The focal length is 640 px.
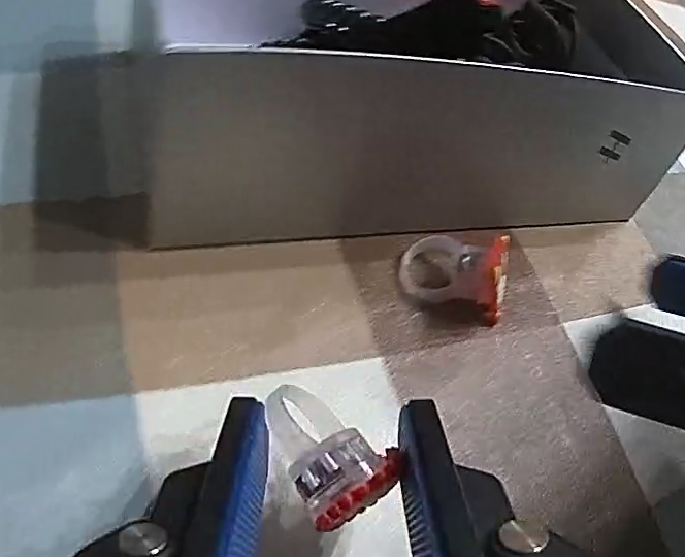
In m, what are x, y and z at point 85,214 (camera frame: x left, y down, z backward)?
(0.072, -0.018, -0.167)

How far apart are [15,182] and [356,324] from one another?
0.107m

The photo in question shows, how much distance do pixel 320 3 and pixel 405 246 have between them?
8.8 cm

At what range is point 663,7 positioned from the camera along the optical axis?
421 mm

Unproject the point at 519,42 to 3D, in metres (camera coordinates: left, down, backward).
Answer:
(-0.069, -0.092, -0.230)

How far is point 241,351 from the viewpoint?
0.513 feet

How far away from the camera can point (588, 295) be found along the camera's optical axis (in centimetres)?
20.2

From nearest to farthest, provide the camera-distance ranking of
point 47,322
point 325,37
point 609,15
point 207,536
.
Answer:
point 207,536
point 47,322
point 325,37
point 609,15

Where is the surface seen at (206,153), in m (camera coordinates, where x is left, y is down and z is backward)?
(0.031, -0.029, -0.143)

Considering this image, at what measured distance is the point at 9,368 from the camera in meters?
0.135

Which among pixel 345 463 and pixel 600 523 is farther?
pixel 600 523

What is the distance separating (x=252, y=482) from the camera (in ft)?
0.328

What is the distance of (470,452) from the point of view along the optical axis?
0.156 metres

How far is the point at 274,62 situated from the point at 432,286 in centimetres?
8.5

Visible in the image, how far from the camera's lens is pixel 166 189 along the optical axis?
148mm

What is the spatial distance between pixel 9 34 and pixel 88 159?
0.079 meters

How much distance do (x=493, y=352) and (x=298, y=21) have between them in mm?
141

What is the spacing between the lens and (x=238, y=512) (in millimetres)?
87

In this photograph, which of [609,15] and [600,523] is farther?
[609,15]

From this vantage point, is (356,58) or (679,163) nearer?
(356,58)

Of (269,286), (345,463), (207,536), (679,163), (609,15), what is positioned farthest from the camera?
(679,163)

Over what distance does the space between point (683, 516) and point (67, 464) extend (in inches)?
6.58

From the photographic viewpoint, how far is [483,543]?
3.10 inches
